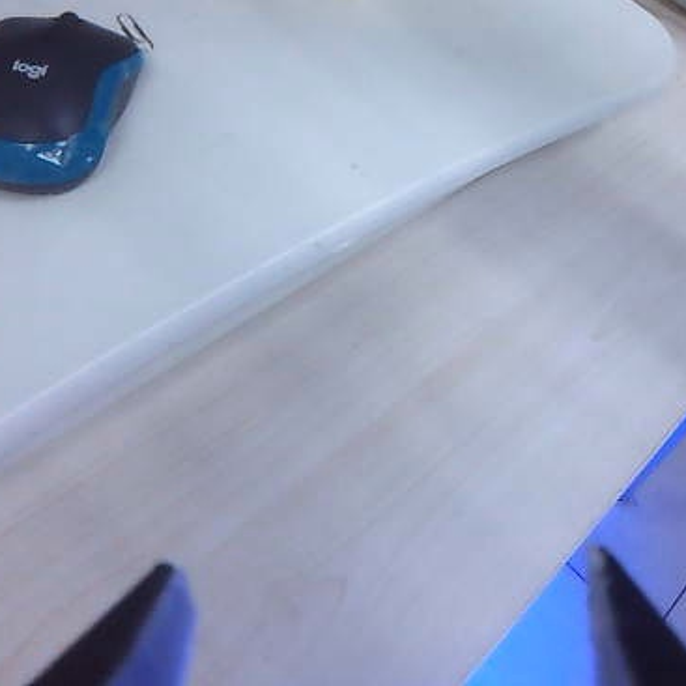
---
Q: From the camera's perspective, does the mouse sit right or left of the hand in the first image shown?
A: left
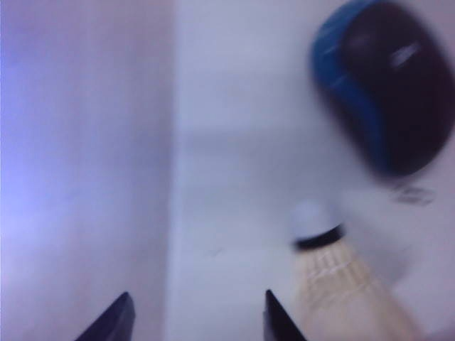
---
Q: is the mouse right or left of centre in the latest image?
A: right
